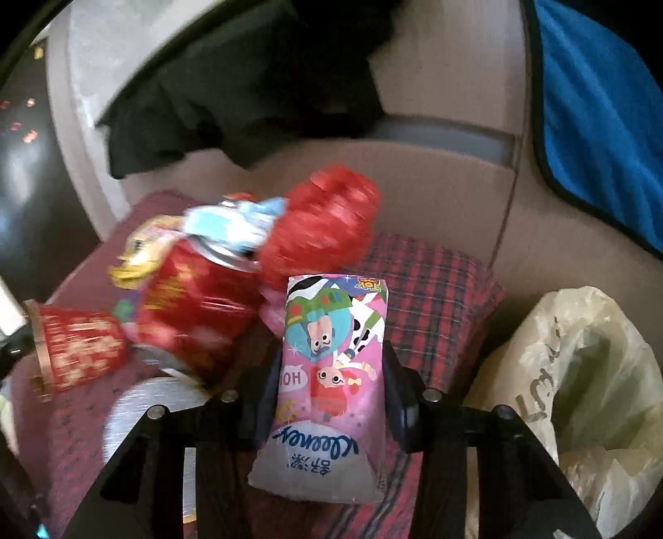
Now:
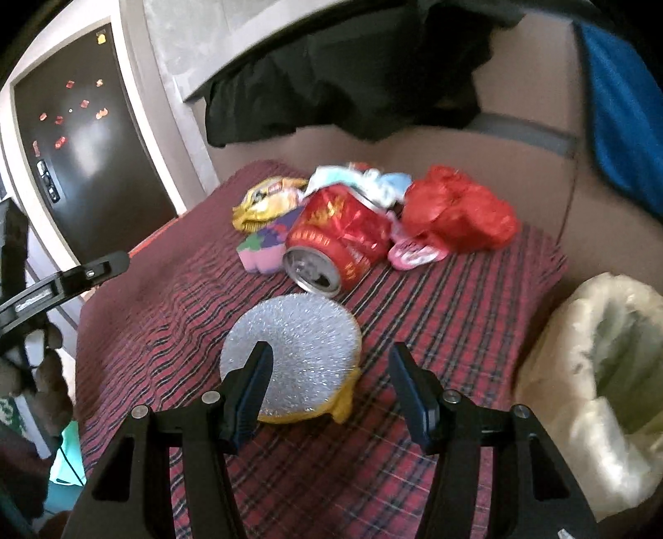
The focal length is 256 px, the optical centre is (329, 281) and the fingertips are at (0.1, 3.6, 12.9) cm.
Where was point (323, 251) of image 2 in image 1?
[157, 341]
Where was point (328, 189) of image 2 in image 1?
[179, 246]
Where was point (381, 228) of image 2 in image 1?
[246, 286]
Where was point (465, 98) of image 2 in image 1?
[359, 99]
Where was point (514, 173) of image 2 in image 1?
[431, 191]
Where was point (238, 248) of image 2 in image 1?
[110, 317]
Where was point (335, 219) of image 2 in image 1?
[186, 286]
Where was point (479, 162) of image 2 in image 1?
[386, 179]
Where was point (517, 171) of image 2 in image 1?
[436, 187]
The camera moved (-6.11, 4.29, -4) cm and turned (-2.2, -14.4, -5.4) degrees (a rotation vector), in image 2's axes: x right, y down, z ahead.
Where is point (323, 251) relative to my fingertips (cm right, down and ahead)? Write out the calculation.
Same point in image 1: (157, 341)
Lens distortion: too large to triangulate
Estimated depth ≈ 18.3 cm
Right of the camera = (x − centre x) × depth ÷ focal length = (323 − 329) × 18.3 ÷ 256 = -0.4 cm
Down from the camera = (y − centre y) × depth ÷ focal length = (251 − 281) × 18.3 ÷ 256 = -2.1 cm
From the fingertips = (right, down, depth) − fingertips = (-0.4, -2.1, 18.3) − (0.1, 3.6, 12.9) = (-0.5, -5.7, 5.4) cm
Between the fingers? no
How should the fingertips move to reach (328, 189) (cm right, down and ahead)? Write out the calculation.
Same point in image 1: (179, 246)
Lens distortion: too large to triangulate
Estimated depth ≈ 21.9 cm
Right of the camera ≈ -0.1 cm
Down from the camera ≈ -8.2 cm
From the fingertips = (right, down, depth) − fingertips = (-0.1, -8.2, 21.9) − (0.1, 3.6, 12.9) = (-0.2, -11.8, 9.0) cm
Between the fingers? no
